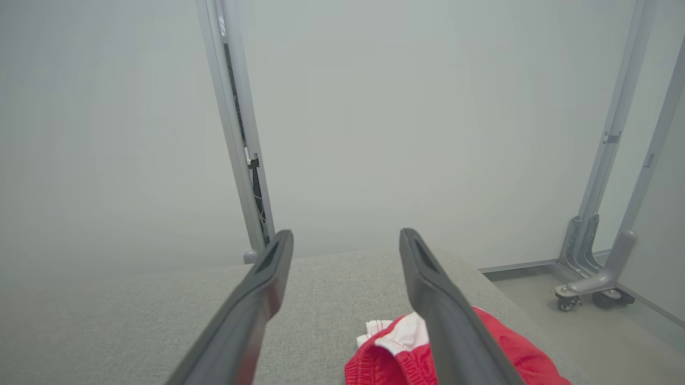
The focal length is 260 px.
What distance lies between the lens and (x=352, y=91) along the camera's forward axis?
0.61 meters

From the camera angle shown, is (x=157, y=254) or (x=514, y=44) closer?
(x=514, y=44)

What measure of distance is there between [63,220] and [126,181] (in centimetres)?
20.0

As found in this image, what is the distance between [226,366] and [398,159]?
67.7 cm

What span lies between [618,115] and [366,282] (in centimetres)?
88.5

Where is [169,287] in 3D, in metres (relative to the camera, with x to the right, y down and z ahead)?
(-0.256, 0.110, 0.389)

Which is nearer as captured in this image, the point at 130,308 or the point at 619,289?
the point at 130,308

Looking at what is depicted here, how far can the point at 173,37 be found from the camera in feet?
1.74

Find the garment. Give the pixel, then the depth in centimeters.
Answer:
(395, 357), 20.2 centimeters

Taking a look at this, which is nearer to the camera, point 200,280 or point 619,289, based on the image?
point 200,280

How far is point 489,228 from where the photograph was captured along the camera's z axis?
2.625 feet

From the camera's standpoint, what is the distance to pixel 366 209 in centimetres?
73.3

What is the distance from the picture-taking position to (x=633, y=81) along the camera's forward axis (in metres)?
0.66

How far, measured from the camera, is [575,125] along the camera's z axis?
703 mm

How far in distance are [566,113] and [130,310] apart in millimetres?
1028

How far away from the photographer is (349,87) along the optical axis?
61.1 cm

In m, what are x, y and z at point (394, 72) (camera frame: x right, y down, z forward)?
(0.122, -0.327, 0.608)

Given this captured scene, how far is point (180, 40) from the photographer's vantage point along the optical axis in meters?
0.53
